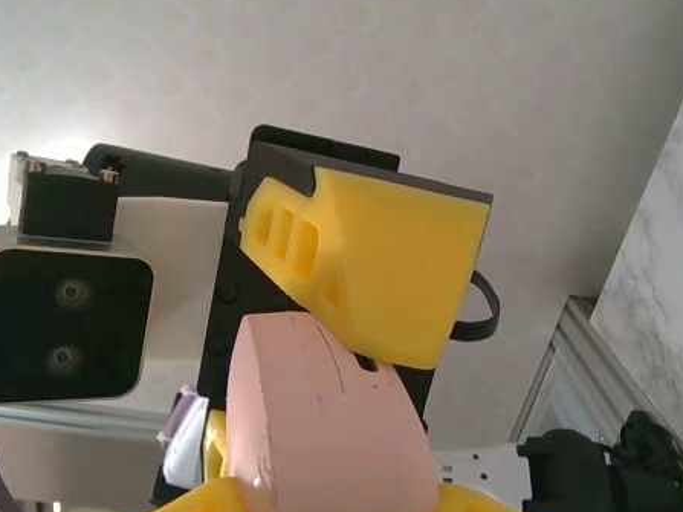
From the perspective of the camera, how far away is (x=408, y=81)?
66.4 cm

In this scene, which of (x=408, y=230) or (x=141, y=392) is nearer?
(x=408, y=230)

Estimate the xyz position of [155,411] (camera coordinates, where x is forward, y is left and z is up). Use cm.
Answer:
(84.9, 26.7, -22.4)

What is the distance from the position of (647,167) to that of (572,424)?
319 mm

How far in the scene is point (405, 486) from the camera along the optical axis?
78 mm

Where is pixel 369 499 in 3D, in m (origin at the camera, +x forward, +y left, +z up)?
(0.075, -0.004, -0.031)

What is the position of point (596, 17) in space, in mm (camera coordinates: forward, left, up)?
(650, -270, 251)

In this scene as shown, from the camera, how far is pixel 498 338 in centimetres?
81.1

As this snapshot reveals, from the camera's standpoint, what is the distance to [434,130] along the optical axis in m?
0.687

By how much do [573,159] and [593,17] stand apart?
15.3cm

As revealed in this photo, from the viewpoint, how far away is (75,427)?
0.834 metres

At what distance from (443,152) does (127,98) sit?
35.4 centimetres

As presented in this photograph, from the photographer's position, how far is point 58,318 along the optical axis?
14.9 centimetres

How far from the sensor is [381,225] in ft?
0.339

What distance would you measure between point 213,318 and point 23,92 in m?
0.597

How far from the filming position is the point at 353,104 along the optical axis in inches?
26.40

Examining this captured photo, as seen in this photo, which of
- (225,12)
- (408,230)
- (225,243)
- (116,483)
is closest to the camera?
(408,230)

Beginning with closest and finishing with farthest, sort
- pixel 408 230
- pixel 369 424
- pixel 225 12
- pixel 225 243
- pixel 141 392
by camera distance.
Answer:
pixel 369 424 → pixel 408 230 → pixel 225 243 → pixel 225 12 → pixel 141 392

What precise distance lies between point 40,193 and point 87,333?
0.037m

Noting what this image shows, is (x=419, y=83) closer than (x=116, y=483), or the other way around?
(x=419, y=83)

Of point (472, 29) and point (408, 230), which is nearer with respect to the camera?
point (408, 230)

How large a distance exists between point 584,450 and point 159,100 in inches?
21.33

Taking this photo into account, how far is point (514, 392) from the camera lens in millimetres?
850
